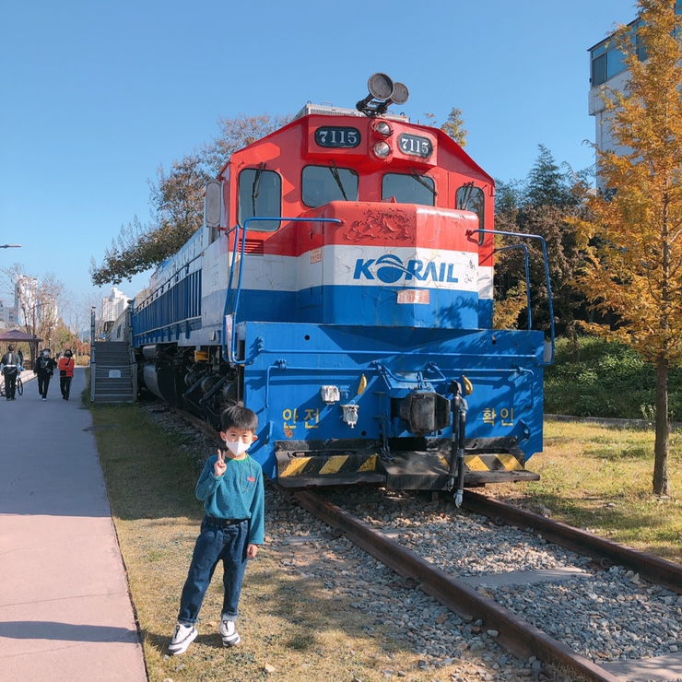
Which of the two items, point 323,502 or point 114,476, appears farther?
point 114,476

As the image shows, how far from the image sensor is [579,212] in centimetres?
2084

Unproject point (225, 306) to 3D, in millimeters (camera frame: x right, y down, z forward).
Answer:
(-1119, -334, 6418)

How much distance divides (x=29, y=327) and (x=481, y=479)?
157ft

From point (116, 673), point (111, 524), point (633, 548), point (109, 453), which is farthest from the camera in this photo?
point (109, 453)

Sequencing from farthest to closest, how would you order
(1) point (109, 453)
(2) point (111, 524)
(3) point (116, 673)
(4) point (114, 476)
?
(1) point (109, 453), (4) point (114, 476), (2) point (111, 524), (3) point (116, 673)

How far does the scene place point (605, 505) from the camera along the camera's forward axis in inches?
262

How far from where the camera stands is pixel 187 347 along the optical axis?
35.6 ft

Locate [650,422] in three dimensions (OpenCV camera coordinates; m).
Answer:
(5.97, 1.58, 12.81)

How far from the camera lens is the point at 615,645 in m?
3.56

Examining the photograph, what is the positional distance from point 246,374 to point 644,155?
15.5 feet

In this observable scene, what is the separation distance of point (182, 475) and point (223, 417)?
511cm

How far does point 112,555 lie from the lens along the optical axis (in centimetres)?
513

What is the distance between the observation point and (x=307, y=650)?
358 centimetres

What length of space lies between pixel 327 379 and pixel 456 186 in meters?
2.81

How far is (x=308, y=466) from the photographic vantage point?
5824mm

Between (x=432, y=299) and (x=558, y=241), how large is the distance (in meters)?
13.3

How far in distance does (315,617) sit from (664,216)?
5.29 m

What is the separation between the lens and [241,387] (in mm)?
6141

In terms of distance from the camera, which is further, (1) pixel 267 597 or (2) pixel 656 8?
(2) pixel 656 8

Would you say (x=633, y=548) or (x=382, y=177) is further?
(x=382, y=177)

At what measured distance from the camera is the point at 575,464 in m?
8.80

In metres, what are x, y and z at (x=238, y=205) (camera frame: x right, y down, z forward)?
(-1.03, -1.37, 6.67)
